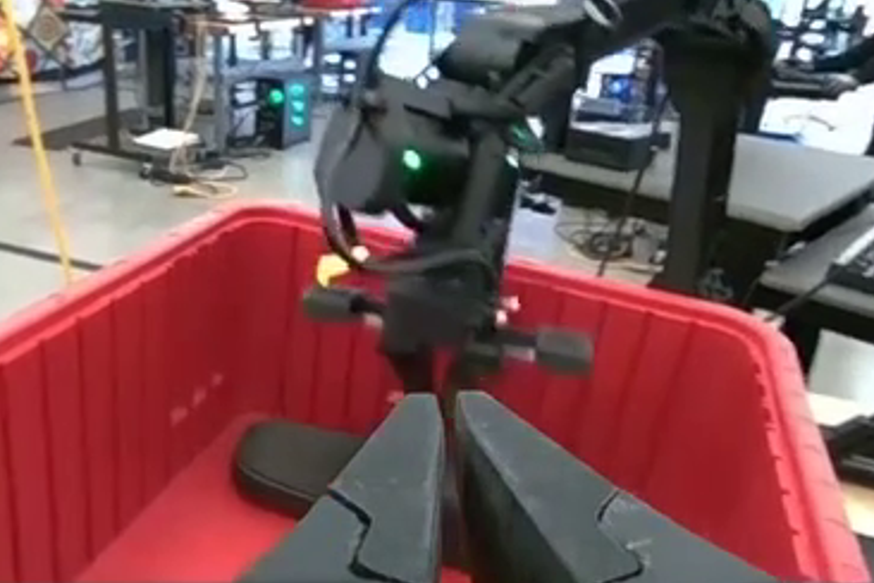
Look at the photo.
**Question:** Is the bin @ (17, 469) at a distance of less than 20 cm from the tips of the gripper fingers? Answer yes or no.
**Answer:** No.

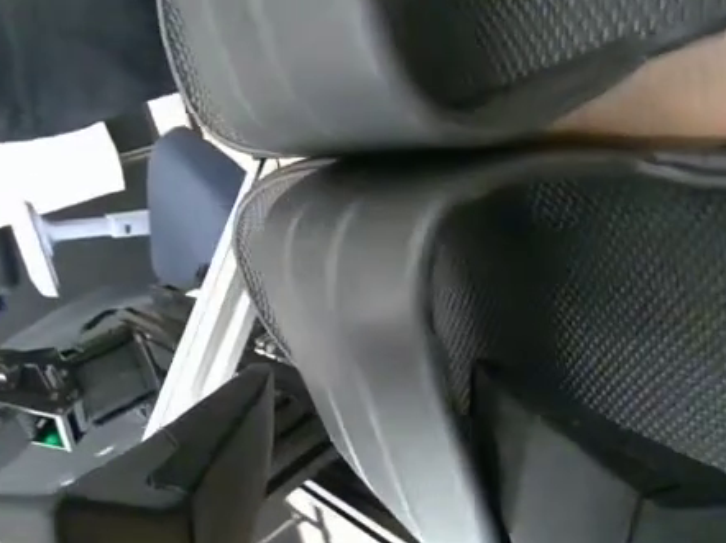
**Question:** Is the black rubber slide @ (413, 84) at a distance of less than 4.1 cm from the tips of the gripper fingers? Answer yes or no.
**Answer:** No.

